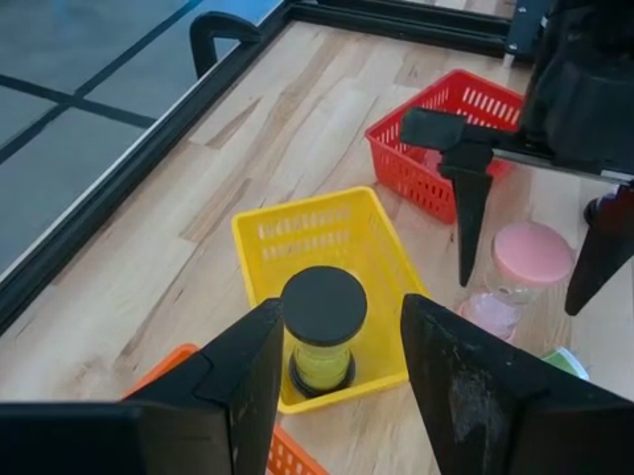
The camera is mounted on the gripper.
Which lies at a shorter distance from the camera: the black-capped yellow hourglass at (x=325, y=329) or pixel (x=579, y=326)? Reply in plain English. That would be the black-capped yellow hourglass at (x=325, y=329).
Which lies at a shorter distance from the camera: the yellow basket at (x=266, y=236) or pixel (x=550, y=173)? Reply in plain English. That would be the yellow basket at (x=266, y=236).
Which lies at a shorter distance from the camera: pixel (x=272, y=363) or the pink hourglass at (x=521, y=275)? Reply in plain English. That would be pixel (x=272, y=363).
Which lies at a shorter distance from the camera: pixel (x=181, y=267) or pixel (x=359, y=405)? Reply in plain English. That would be pixel (x=359, y=405).
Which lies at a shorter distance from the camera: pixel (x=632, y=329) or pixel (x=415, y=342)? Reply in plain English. That would be pixel (x=415, y=342).
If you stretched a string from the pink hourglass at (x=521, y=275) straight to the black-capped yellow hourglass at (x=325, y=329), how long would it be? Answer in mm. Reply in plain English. 117 mm or so.
